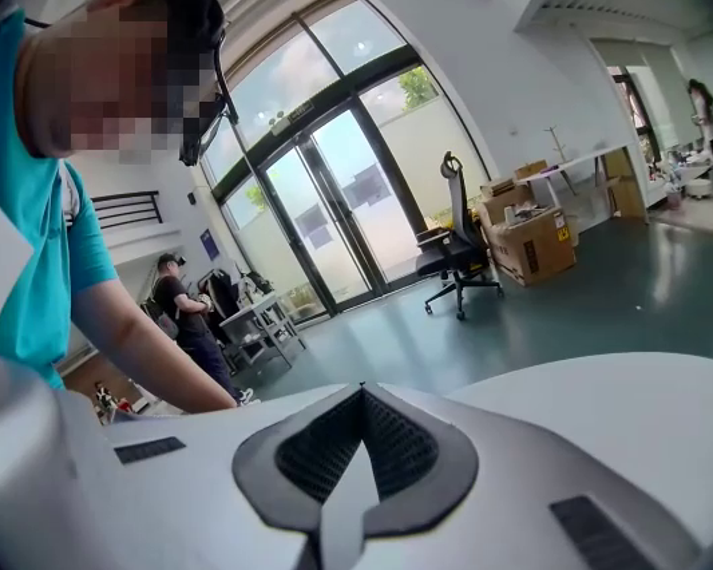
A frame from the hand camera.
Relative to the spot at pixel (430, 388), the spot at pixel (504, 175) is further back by 0.62 m.
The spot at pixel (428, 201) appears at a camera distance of 2.27 m.
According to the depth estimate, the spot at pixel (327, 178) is 2.48 m from the camera.
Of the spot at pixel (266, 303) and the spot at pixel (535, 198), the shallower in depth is the spot at pixel (535, 198).
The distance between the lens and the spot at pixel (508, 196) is 1.47 m.
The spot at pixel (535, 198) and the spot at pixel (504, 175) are 0.45 m apart.
